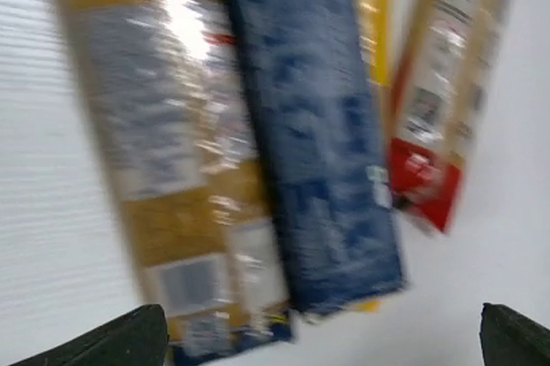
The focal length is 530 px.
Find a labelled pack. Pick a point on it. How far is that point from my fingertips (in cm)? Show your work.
Where the fingertips would meet: at (319, 315), depth ≈ 14.9 cm
Labelled pack: at (312, 101), depth ≈ 27.9 cm
Ahead = object depth - fingertip depth = 27.9 - 14.9 = 13.0 cm
Right of the fingertips ≈ -0.9 cm
Down from the fingertips ≈ -9.9 cm
Total distance = √(ahead² + right² + down²) = √(13.0² + (-0.9)² + (-9.9)²) = 16.4 cm
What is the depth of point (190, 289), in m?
0.281
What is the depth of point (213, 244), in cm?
28.0
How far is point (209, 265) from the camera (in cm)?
28.1
